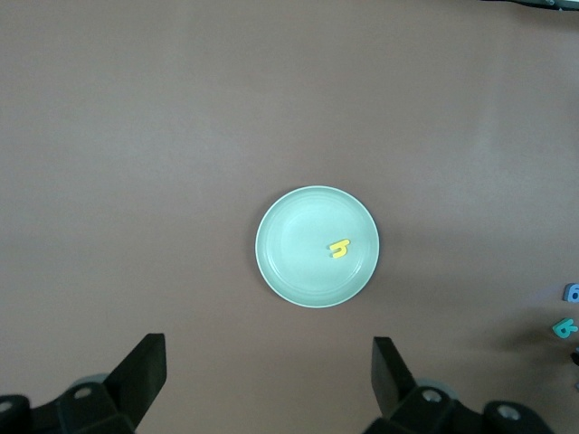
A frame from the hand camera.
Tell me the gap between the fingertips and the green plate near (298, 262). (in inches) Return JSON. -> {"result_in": 16.8}
